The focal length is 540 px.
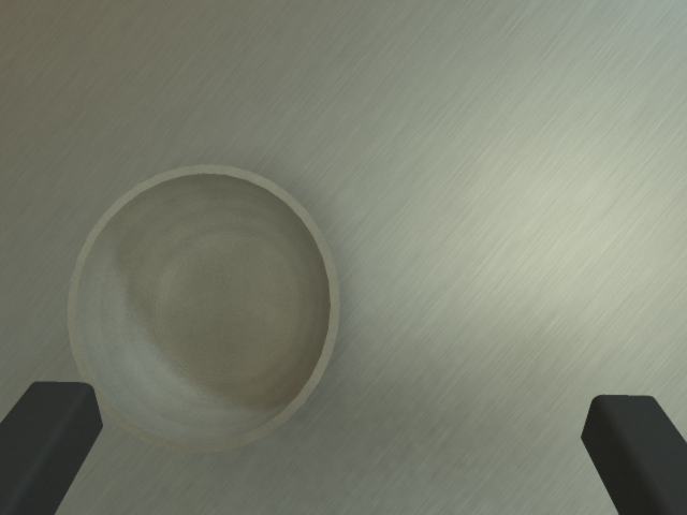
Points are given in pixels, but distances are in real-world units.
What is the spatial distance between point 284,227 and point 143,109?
0.083 m

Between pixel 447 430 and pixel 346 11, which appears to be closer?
pixel 447 430

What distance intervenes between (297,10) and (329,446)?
0.545ft

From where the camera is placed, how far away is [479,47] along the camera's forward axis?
0.651 ft

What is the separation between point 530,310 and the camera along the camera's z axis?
18.6 cm

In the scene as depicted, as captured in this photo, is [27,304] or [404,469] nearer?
[404,469]

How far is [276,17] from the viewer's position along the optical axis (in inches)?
8.36

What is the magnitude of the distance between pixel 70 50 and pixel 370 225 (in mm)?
148

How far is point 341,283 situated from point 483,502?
0.089 m

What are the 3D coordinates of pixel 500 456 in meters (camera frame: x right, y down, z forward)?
(0.053, 0.067, 0.182)

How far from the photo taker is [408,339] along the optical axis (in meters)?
0.191

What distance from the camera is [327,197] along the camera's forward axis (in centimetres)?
20.1

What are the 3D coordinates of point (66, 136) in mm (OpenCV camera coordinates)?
(-114, -50, 221)

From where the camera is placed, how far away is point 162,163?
0.213 m

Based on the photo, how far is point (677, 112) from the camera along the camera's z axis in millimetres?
185

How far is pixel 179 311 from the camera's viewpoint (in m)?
0.201

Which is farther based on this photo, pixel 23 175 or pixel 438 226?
pixel 23 175
